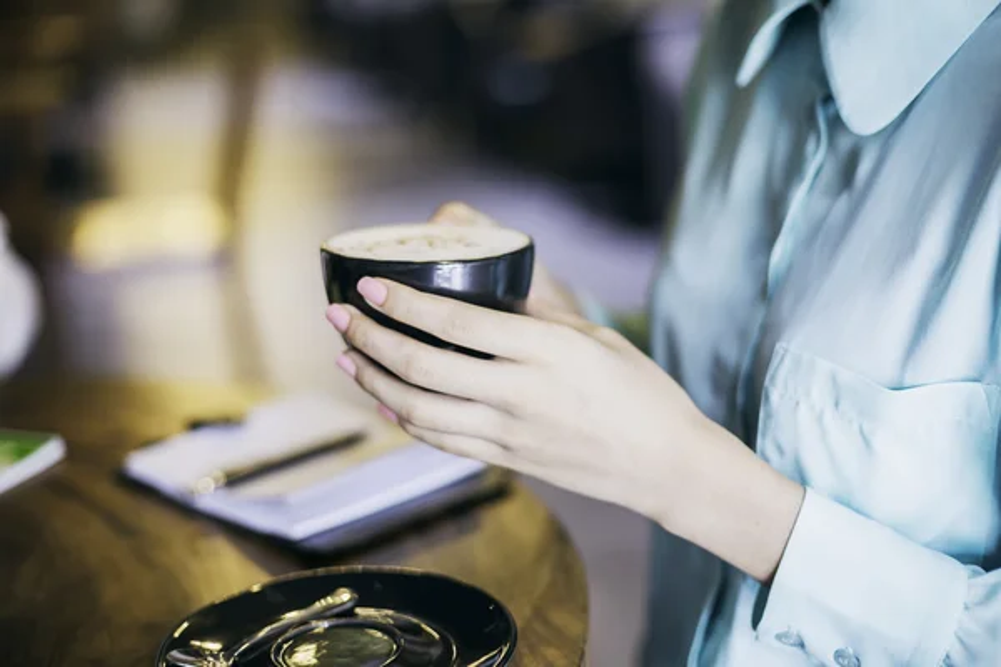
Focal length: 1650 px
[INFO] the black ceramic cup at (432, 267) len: 9.3 cm
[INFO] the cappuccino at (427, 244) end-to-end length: 9.7 cm
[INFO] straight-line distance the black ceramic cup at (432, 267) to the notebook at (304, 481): 21.5 cm
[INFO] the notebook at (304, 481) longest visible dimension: 19.5 cm
